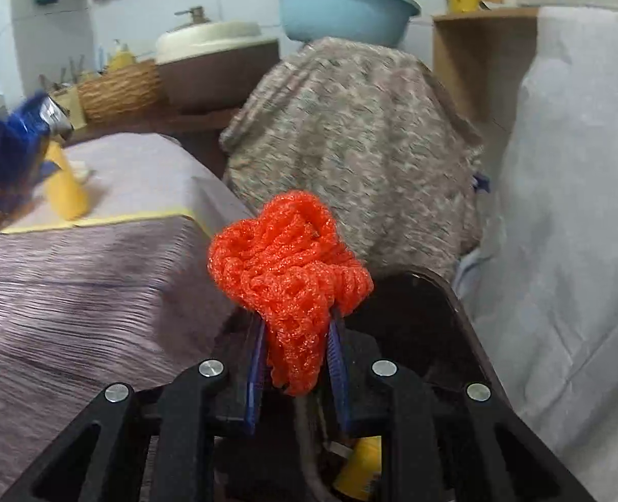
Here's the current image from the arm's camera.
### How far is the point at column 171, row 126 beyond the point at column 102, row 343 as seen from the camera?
0.436 m

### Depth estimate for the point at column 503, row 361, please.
0.361 m

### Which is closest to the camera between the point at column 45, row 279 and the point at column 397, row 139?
the point at column 45, row 279

